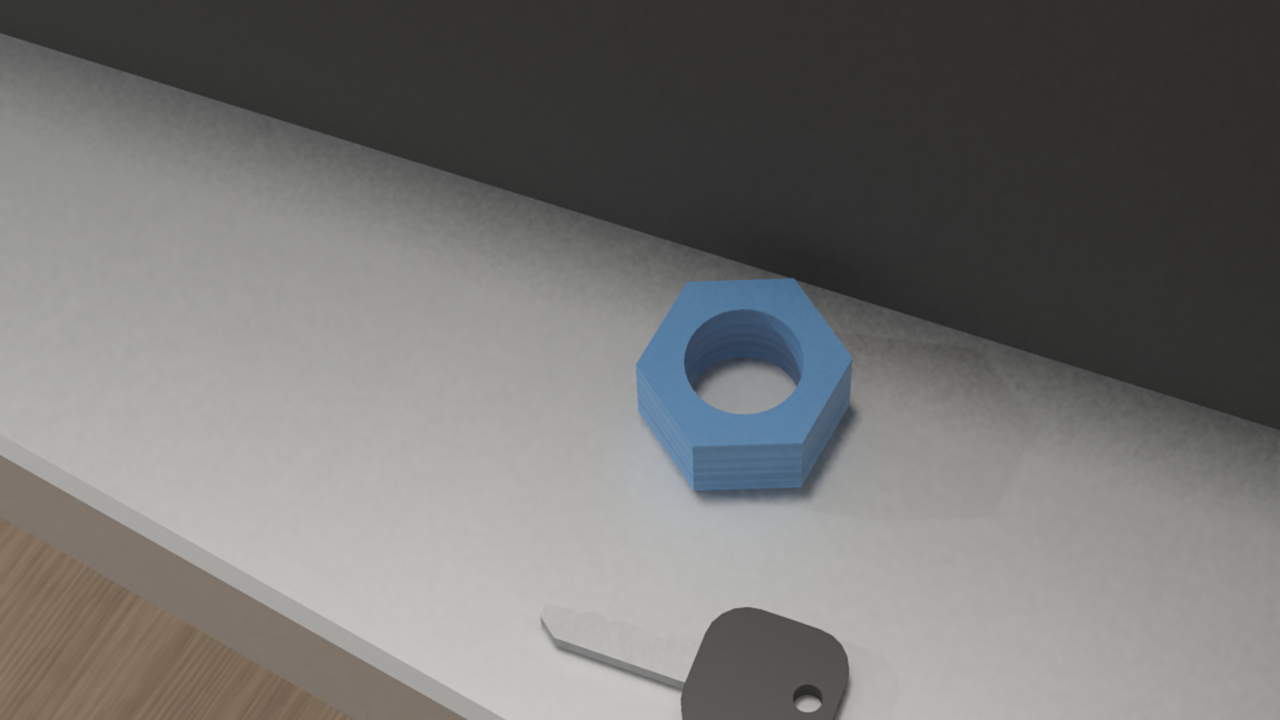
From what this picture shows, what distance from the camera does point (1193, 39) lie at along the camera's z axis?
1.305 feet

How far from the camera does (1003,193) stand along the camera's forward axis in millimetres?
441

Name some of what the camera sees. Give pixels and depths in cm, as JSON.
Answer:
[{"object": "key", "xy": [720, 665], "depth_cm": 44.8}]

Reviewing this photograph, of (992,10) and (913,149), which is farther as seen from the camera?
(913,149)

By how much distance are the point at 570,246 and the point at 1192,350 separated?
0.091 meters

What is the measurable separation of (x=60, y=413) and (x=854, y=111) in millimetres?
122

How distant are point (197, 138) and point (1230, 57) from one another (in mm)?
166

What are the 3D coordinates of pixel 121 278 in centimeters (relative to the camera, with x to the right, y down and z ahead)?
(-7.5, -1.2, 48.4)

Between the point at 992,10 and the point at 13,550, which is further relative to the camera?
the point at 13,550

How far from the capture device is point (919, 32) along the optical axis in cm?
41.7

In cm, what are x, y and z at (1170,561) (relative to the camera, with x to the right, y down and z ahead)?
(7.2, 2.7, 45.8)

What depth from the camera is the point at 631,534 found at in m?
0.462

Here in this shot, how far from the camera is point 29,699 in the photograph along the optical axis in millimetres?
1458

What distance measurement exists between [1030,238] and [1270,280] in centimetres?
3.3

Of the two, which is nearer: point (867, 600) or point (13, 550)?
point (867, 600)

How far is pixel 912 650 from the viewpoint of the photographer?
0.453 meters

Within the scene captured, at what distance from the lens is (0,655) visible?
57.80 inches

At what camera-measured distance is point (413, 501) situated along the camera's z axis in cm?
46.5
